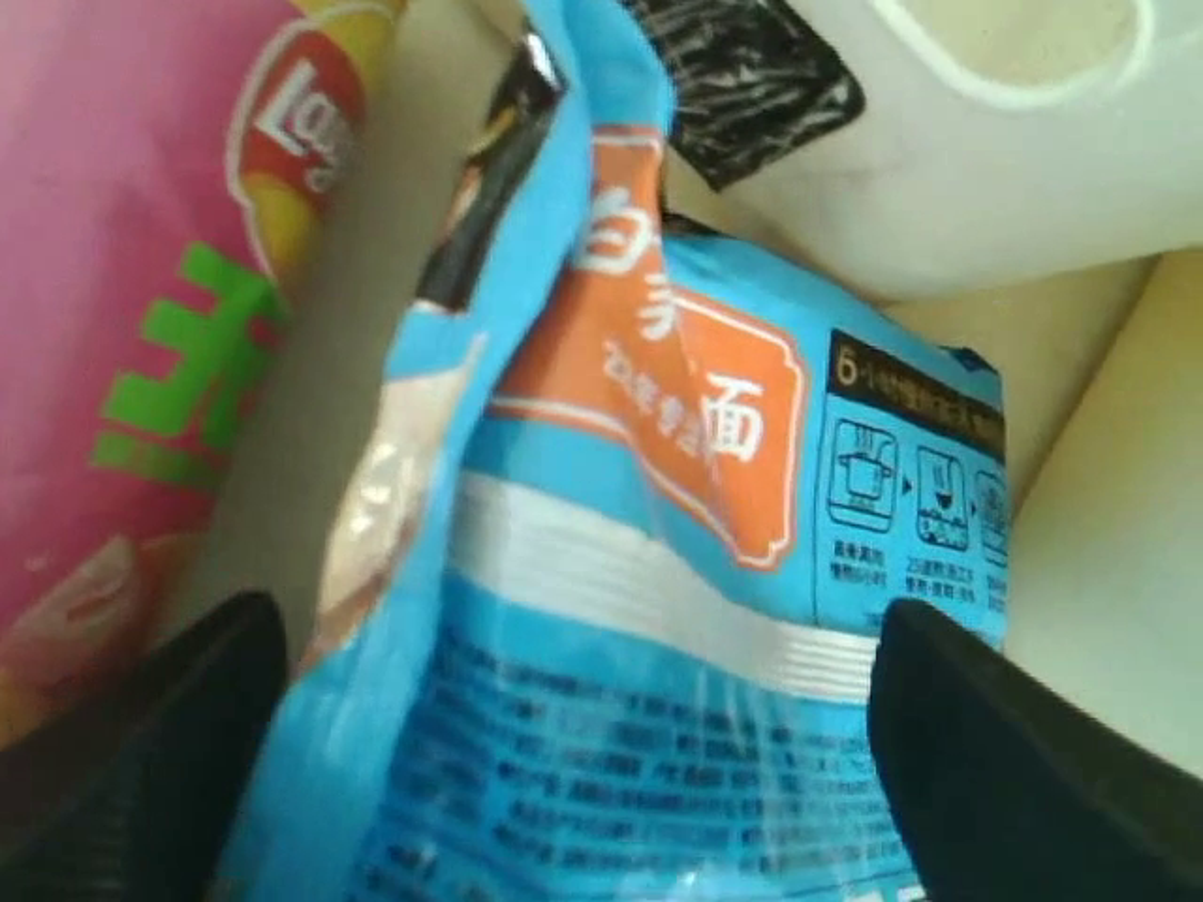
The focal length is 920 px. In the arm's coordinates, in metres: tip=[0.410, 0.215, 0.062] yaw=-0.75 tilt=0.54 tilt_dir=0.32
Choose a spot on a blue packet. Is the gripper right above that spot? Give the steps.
Blue packet: pixel (621, 716)
Spot straight below the gripper: (594, 657)
Error right in the picture: about -0.005 m (measured parallel to the ground, though from here the point appears right of the landing spot)
Error up in the picture: about -0.002 m
Picture right, in the arm's axes = (cos(yaw), sin(yaw)) = (cos(-0.75), sin(-0.75)) = (0.732, -0.682)
Picture up, in the arm's axes = (-sin(yaw), cos(yaw)) = (0.682, 0.732)
Move = error right * picture right + error up * picture up = -0.005 * (0.732, -0.682) + (-0.002) * (0.682, 0.732) = (-0.005, 0.002) m
New position = tip + move = (0.410, 0.215) + (-0.005, 0.002) = (0.405, 0.217) m
Distance to move = sqrt((-0.005)^2 + 0.002^2) = 0.005 m
Lined up (within 0.02 m)? 0.005 < 0.02, so yes
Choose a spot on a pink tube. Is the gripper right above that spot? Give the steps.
Pink tube: pixel (130, 280)
Spot straight below the gripper: (594, 657)
Error right in the picture: about -0.059 m
Error up in the picture: about 0.045 m
Picture right, in the arm's axes = (cos(yaw), sin(yaw)) = (cos(-0.75), sin(-0.75)) = (0.732, -0.682)
Picture up, in the arm's axes = (-sin(yaw), cos(yaw)) = (0.682, 0.732)
Move = error right * picture right + error up * picture up = -0.059 * (0.732, -0.682) + 0.045 * (0.682, 0.732) = (-0.012, 0.073) m
New position = tip + move = (0.410, 0.215) + (-0.012, 0.073) = (0.398, 0.288) m
Distance to move = sqrt((-0.012)^2 + 0.073^2) = 0.074 m
Lined up (within 0.02 m)? 0.074 >= 0.02, so no
